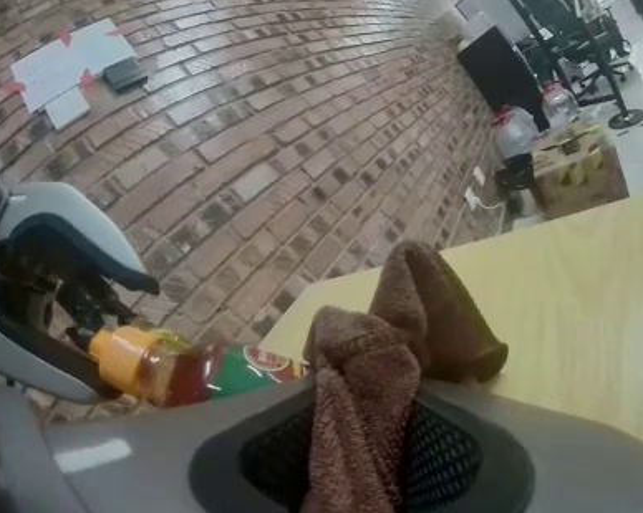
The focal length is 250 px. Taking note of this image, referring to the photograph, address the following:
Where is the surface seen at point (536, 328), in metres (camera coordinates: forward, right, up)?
(0.110, 0.123, -0.043)

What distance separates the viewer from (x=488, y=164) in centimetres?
127.0

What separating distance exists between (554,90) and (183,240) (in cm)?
239.4

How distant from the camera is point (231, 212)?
0.549 meters

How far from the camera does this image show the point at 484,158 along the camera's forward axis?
126.9 centimetres

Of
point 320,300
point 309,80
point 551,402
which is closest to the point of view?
point 551,402

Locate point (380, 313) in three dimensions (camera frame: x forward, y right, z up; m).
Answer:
(0.107, 0.026, -0.025)

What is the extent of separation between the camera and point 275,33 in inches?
27.74

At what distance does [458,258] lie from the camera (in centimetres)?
22.2

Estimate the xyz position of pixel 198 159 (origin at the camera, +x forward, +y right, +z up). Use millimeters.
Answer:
(533, -285, 216)

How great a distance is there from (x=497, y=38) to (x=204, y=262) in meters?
2.336

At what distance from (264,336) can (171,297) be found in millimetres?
204

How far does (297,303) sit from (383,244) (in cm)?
33.7

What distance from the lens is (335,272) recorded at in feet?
2.108

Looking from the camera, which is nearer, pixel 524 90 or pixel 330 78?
pixel 330 78

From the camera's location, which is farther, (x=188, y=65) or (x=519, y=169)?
(x=519, y=169)

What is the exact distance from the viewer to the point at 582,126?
2.666 ft

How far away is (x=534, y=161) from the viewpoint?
982mm

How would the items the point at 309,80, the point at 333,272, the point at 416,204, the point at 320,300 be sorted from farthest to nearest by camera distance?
1. the point at 416,204
2. the point at 309,80
3. the point at 333,272
4. the point at 320,300

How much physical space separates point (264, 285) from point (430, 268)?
483 mm

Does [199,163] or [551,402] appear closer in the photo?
[551,402]

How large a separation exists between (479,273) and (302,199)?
517 millimetres

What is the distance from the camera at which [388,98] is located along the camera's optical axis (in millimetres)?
914
